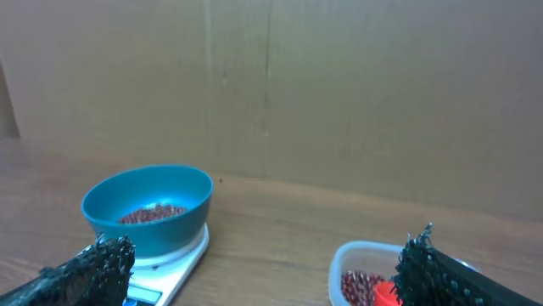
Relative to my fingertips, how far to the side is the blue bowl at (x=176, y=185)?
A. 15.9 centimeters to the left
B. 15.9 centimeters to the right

A

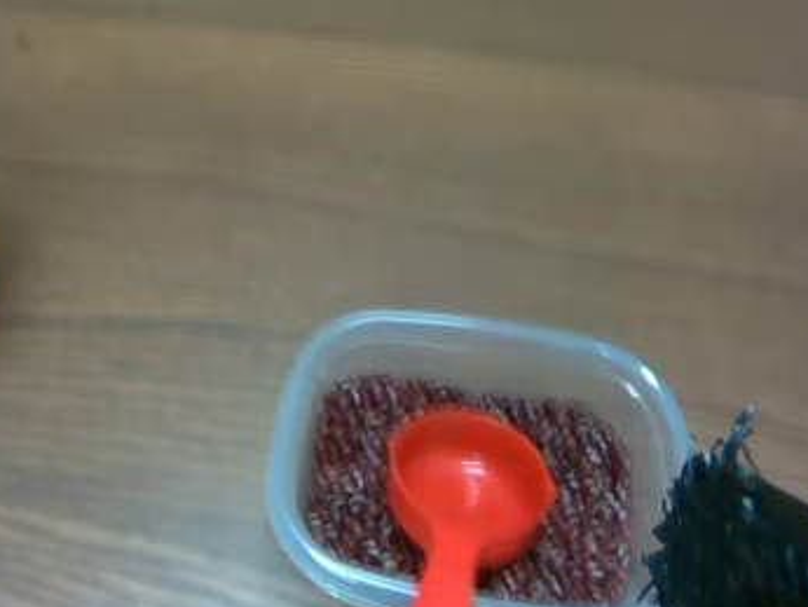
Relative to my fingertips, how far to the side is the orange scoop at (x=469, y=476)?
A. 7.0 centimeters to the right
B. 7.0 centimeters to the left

A

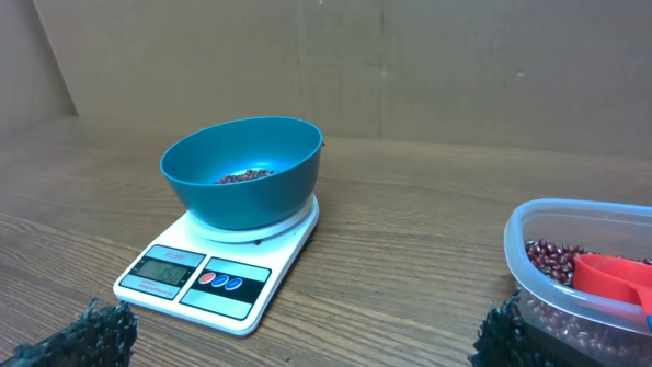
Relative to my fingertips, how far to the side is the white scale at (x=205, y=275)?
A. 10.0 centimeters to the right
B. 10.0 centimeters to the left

B

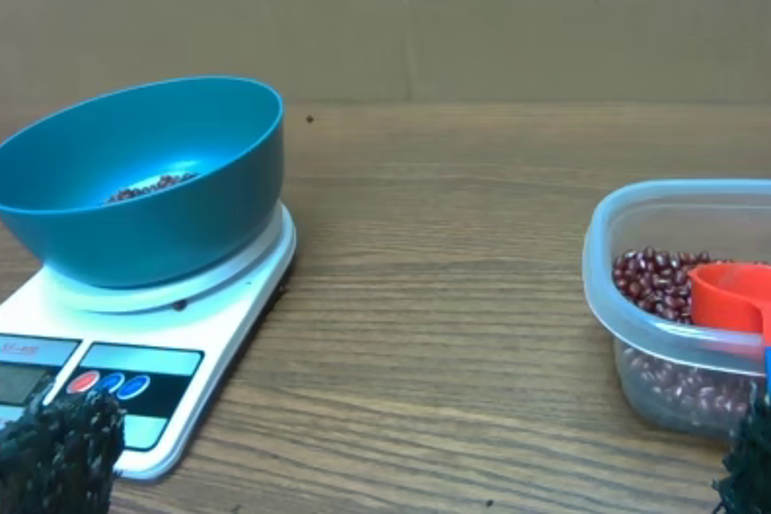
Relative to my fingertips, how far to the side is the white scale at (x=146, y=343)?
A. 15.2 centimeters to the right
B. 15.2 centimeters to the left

B

